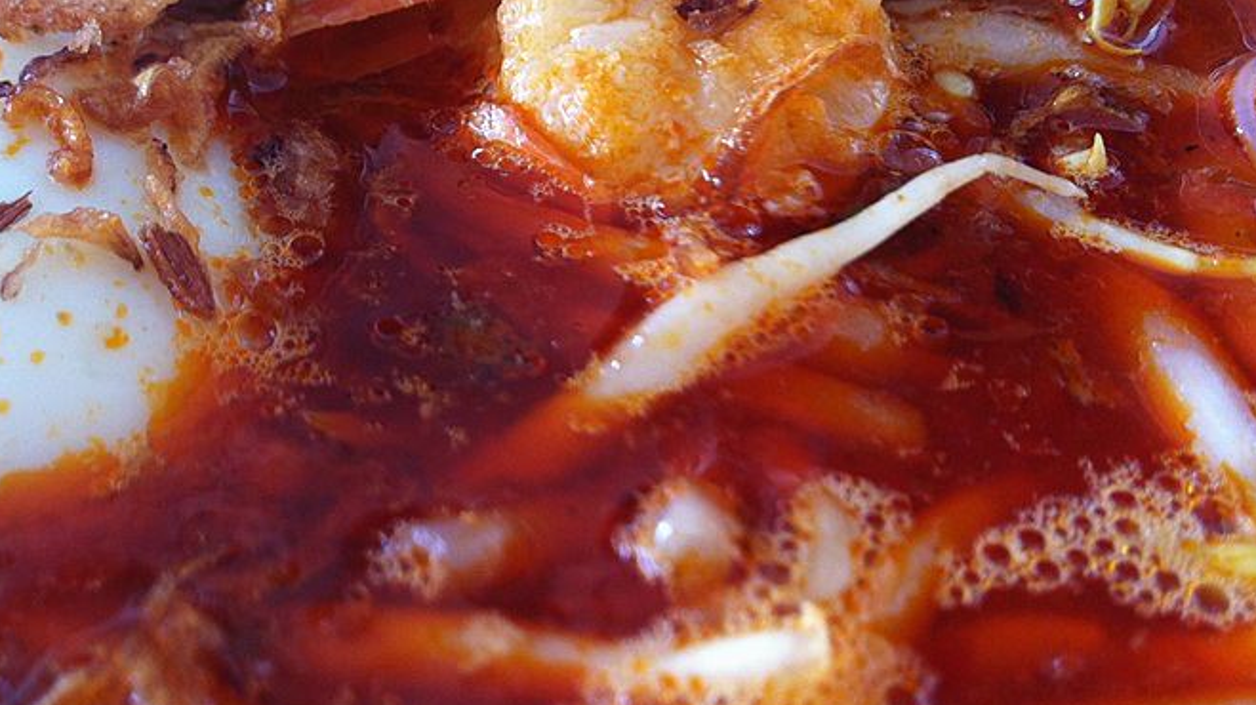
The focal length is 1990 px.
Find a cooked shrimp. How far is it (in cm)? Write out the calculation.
Location: (700, 58)
Edge pixels: (498, 23), (898, 84)
Size in pixels = √((898 − 498)² + (84 − 23)²) = 405 px
True size ≈ 3.8 cm
Distance from the camera = focal length × true size ÷ size in pixels = 1990 × 3.8 ÷ 405 = 18.7 cm
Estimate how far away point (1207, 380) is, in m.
0.176
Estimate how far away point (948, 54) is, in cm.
20.4
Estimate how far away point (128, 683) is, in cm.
15.4
